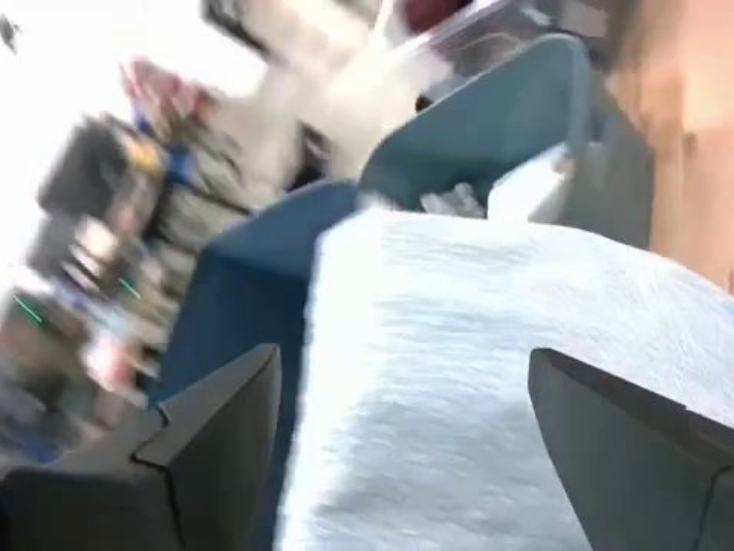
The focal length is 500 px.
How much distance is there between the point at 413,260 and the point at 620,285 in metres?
0.07

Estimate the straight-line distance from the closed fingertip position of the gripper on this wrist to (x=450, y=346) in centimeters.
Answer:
6.0

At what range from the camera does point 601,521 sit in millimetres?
80

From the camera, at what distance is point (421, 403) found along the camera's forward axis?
0.16 m

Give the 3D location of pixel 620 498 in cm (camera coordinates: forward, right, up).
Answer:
(7.5, 3.9, -3.4)

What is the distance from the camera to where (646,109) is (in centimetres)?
47.8

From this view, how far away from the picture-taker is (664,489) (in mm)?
66

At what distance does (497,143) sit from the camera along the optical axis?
485 millimetres

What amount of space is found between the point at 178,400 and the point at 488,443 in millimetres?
107

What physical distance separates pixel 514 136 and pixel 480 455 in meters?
0.38

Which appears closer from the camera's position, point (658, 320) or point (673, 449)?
point (673, 449)

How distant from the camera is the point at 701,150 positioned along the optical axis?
1.365 ft

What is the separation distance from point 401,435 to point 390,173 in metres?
0.41

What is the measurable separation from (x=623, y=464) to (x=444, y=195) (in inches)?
18.69

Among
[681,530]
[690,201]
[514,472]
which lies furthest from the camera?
[690,201]

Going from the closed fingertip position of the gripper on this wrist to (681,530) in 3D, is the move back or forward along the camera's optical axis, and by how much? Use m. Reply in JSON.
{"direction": "back", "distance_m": 0.046}

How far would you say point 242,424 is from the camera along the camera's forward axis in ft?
0.27

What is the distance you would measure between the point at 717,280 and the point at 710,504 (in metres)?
0.37

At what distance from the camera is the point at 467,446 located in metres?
0.15

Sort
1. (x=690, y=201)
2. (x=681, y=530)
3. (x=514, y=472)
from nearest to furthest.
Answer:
1. (x=681, y=530)
2. (x=514, y=472)
3. (x=690, y=201)

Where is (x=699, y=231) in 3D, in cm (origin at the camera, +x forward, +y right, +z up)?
(38.7, 26.0, 3.4)

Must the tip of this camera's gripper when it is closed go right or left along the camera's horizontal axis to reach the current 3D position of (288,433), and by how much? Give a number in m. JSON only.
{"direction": "left", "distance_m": 0.082}

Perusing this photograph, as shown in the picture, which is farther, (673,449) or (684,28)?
(684,28)

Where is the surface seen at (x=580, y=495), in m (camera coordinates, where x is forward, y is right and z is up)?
(0.086, 0.037, -0.038)

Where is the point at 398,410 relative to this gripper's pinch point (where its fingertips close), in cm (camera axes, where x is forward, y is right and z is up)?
(4.6, 0.1, -2.3)

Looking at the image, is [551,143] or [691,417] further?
[551,143]

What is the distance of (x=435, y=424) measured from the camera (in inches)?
6.10
